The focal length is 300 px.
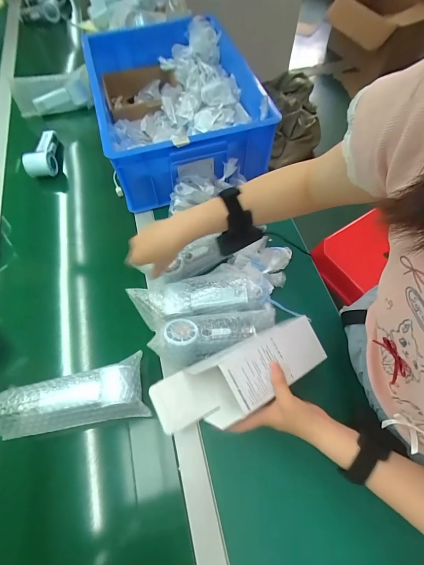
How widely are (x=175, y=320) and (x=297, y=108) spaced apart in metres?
1.868

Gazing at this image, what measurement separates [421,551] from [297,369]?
0.874ft

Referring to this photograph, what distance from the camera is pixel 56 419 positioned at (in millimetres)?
437

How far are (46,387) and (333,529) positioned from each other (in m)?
0.458

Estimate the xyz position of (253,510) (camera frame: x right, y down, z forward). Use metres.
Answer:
(0.060, 0.331, 0.432)

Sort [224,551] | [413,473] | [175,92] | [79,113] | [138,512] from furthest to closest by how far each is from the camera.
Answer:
[138,512], [79,113], [175,92], [224,551], [413,473]

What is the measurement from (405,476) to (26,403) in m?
0.487

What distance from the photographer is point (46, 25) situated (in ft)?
3.616

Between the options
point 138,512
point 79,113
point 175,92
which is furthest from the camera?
point 138,512

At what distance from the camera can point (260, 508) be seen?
435mm

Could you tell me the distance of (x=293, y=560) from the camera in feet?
1.326

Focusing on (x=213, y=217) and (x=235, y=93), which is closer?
(x=213, y=217)

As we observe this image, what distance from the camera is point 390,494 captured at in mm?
323

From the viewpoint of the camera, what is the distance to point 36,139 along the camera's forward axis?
0.918 m

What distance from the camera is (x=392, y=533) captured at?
40.2 centimetres

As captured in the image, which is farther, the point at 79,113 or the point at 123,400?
the point at 79,113

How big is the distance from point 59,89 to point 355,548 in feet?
3.715

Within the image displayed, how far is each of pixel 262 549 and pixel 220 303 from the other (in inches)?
13.82

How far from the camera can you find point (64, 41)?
1141mm

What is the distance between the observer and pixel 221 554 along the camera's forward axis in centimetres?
40.9

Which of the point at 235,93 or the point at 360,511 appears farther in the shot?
the point at 235,93

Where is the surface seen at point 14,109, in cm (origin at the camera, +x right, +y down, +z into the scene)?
(-56.3, -49.3, 84.4)

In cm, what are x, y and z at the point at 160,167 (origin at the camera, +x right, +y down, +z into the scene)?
(-10.2, -22.7, 58.6)
